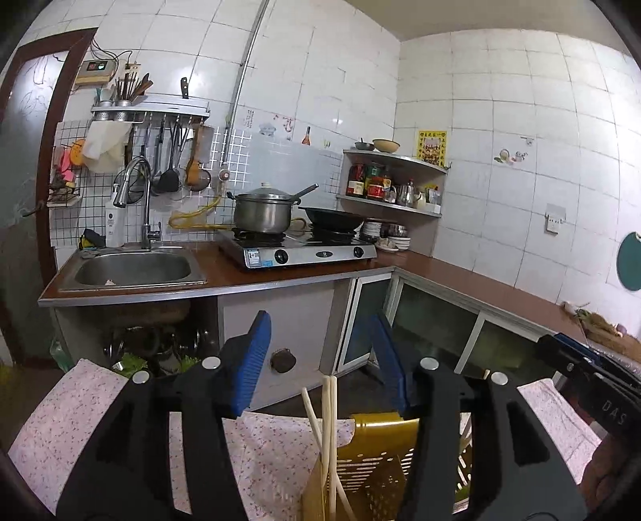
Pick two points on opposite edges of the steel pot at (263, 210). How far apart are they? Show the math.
Actual size ~ 18.1 cm
Opposite edges: (271, 233), (272, 188)
Size in the image = sqrt((272 - 271)**2 + (233 - 188)**2) = 45 px
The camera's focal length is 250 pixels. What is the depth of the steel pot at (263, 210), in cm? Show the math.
Depth = focal length * actual size / size in the image = 250 * 18.1 / 45 = 100.6 cm
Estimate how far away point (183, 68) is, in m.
0.823
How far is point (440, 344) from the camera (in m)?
1.119
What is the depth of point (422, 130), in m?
1.663
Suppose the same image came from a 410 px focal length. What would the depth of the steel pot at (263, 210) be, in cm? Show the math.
Depth = focal length * actual size / size in the image = 410 * 18.1 / 45 = 164.9 cm
